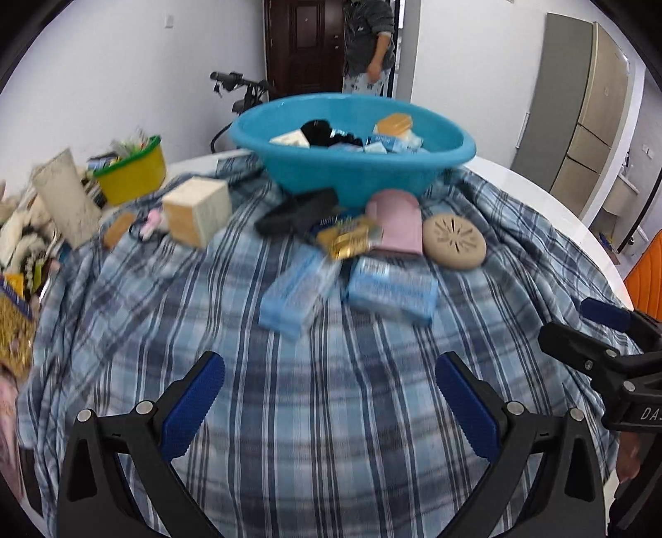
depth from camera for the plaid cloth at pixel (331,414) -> Approx. 156 mm.
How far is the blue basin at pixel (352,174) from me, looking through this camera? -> Approx. 233 mm.
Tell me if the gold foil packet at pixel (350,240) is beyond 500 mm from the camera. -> Nope.
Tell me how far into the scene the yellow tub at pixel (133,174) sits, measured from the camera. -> Approx. 308 mm.
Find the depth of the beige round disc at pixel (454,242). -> Approx. 253 mm.
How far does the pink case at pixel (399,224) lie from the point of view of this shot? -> Approx. 247 mm.
